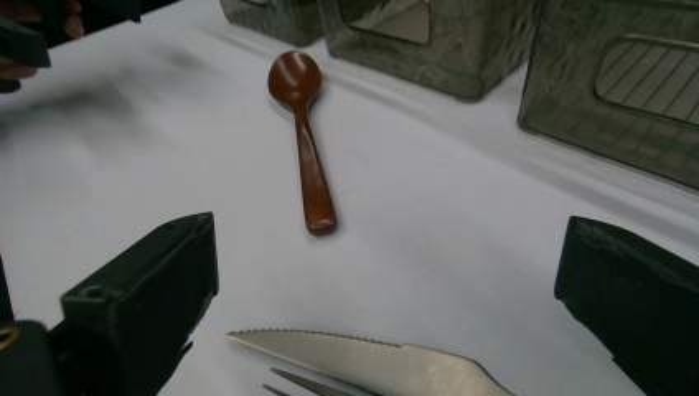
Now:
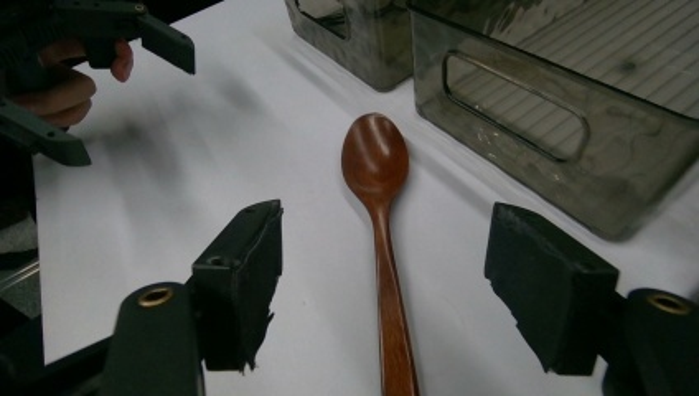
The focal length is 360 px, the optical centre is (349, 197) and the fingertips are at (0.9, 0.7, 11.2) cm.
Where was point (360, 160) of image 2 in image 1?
[282, 77]
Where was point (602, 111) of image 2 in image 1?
out of view
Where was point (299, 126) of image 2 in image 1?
[234, 76]
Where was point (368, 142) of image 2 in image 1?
[289, 66]
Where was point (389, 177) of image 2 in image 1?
[306, 85]
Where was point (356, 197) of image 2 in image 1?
[283, 107]
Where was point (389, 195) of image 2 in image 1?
[306, 97]
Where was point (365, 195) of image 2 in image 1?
[287, 101]
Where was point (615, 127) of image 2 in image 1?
out of view
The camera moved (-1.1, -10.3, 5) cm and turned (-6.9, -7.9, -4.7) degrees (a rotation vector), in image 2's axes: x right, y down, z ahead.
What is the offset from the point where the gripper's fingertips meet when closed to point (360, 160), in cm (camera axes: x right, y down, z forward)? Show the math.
Match in image 1: (282, 77)
Lens distortion: small
Corrected for the turn = (282, 77) rotated by (6.9, 7.9, 4.7) degrees = (343, 25)
Parallax in y = 25 - 160 = -135 px
Pixels from centre = 25 - 197 = -172 px
Depth = (focal length * move down - pixels from centre * move ahead) / parallax = (360 * (-10.3) - (-172) * 5) / (-135) = (-3708 - (-860)) / (-135) = -2848 / (-135) = 21.1 cm
Right of the camera = (x - centre x) * depth / focal length = (360 - 349) * 21.1 / 360 = 0.6 cm
Down from the camera = (y - centre y) * depth / focal length = (160 - 197) * 21.1 / 360 = -2.2 cm
From the fingertips = (right, down, depth) - fingertips = (0.6, -2.2, 21.1) - (0.9, 0.7, 11.2) = (-0.3, -2.9, 9.9) cm
Between the fingers? no
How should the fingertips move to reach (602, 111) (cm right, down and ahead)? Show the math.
Match in image 1: out of view, so can't triangulate
Depth by eye ≈ 13.6 cm
Right of the camera ≈ 9.7 cm
Down from the camera ≈ -3.3 cm
From the fingertips = (right, down, depth) - fingertips = (9.7, -3.3, 13.6) - (0.9, 0.7, 11.2) = (8.8, -4.0, 2.4) cm
Between the fingers? no
